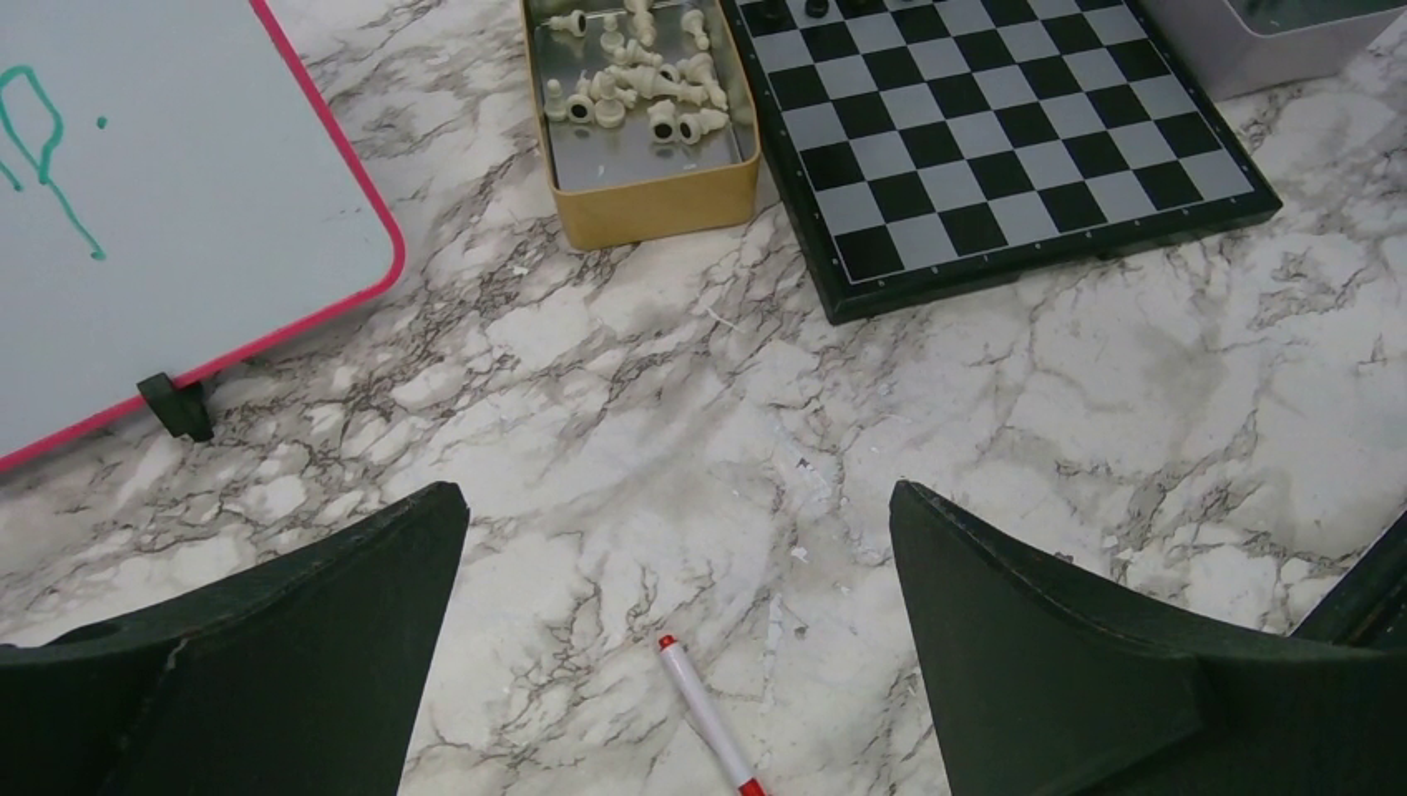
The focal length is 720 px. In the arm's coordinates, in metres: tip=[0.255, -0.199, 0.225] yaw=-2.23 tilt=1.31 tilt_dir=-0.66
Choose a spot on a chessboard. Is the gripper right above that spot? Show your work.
Chessboard: pixel (999, 141)
Going straight down, the gripper lands at: (688, 634)
Offset right in the picture ≈ 0.188 m
Offset up in the picture ≈ 0.281 m
Picture right, in the arm's axes = (cos(yaw), sin(yaw)) = (cos(-2.23), sin(-2.23)) = (-0.612, -0.790)
Picture up, in the arm's axes = (-sin(yaw), cos(yaw)) = (0.790, -0.612)
Move = offset right × picture right + offset up × picture up = 0.188 × (-0.612, -0.790) + 0.281 × (0.790, -0.612) = (0.107, -0.320) m
Goal = tip + move = (0.255, -0.199) + (0.107, -0.320) = (0.362, -0.519) m
Distance to move = √(0.107² + (-0.320)²) = 0.337 m
Lined up (within 0.02 m)? 0.337 ≥ 0.02, so no
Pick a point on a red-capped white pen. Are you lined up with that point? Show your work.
Red-capped white pen: pixel (710, 728)
Going straight down, the gripper lands at: (688, 634)
Offset right in the picture ≈ 0.010 m
Offset up in the picture ≈ -0.040 m
Picture right, in the arm's axes = (cos(yaw), sin(yaw)) = (cos(-2.23), sin(-2.23)) = (-0.612, -0.790)
Picture up, in the arm's axes = (-sin(yaw), cos(yaw)) = (0.790, -0.612)
Move = offset right × picture right + offset up × picture up = 0.010 × (-0.612, -0.790) + (-0.040) × (0.790, -0.612) = (-0.038, 0.017) m
Goal = tip + move = (0.255, -0.199) + (-0.038, 0.017) = (0.217, -0.182) m
Distance to move = √((-0.038)² + 0.017²) = 0.042 m
Lined up (within 0.02 m)? 0.042 ≥ 0.02, so no
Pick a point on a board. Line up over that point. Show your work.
Board: pixel (198, 228)
Going straight down, the gripper lands at: (688, 634)
Offset right in the picture ≈ -0.228 m
Offset up in the picture ≈ 0.172 m
Picture right, in the arm's axes = (cos(yaw), sin(yaw)) = (cos(-2.23), sin(-2.23)) = (-0.612, -0.790)
Picture up, in the arm's axes = (-sin(yaw), cos(yaw)) = (0.790, -0.612)
Move = offset right × picture right + offset up × picture up = -0.228 × (-0.612, -0.790) + 0.172 × (0.790, -0.612) = (0.275, 0.075) m
Goal = tip + move = (0.255, -0.199) + (0.275, 0.075) = (0.530, -0.124) m
Distance to move = √(0.275² + 0.075²) = 0.285 m
Lined up already (within 0.02 m)? 0.285 ≥ 0.02, so no
